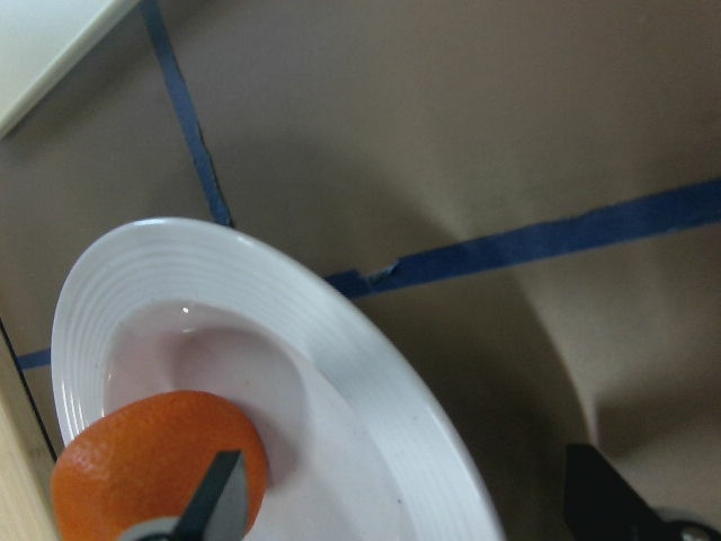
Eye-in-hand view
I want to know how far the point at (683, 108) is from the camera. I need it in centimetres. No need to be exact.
The depth is 11cm.

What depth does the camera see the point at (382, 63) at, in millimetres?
Looks like 149mm.

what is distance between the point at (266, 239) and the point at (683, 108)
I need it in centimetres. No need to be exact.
Roughly 13cm in a straight line.

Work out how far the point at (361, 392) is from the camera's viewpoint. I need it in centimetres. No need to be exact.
About 15cm.

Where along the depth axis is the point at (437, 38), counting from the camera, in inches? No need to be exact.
I'd estimate 5in.

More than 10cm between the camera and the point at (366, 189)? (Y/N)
Y

